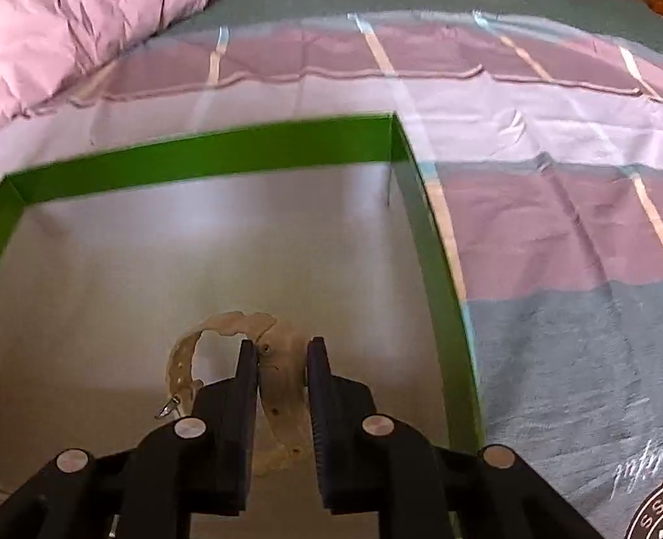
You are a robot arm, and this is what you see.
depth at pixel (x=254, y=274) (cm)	23.7
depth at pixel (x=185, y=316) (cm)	22.1
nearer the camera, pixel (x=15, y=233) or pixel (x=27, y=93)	pixel (x=15, y=233)
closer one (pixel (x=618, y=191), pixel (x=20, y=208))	pixel (x=20, y=208)
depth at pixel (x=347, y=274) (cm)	23.4
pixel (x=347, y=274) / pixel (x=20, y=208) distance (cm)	24.5
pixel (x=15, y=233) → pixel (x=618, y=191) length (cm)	47.9
